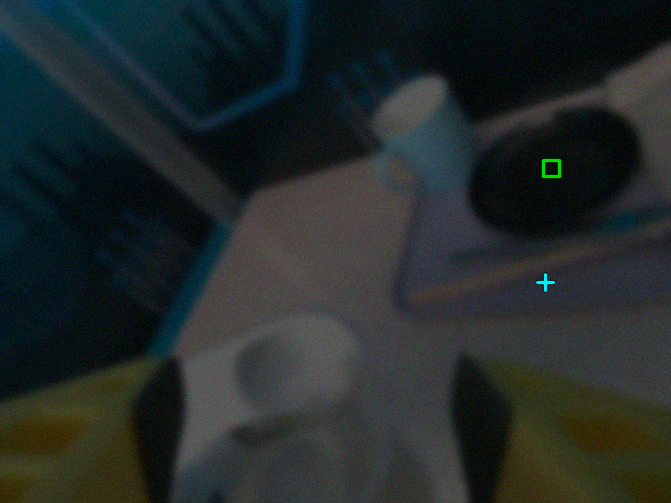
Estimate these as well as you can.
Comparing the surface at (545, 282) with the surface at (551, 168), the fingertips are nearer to the surface at (545, 282).
